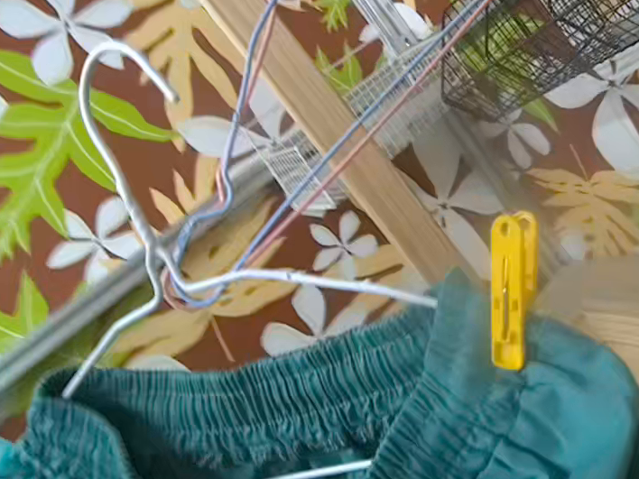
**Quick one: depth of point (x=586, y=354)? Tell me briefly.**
Roughly 0.221 m from the viewpoint.

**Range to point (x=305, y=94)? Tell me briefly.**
About 0.589 m from the camera.

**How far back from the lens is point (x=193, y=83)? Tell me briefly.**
I'd estimate 0.877 m.

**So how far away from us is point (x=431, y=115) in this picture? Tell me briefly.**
About 0.786 m from the camera.

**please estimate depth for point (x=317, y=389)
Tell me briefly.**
About 0.304 m from the camera.

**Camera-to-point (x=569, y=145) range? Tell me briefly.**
Its depth is about 0.790 m.

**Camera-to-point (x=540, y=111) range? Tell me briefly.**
About 0.796 m from the camera.

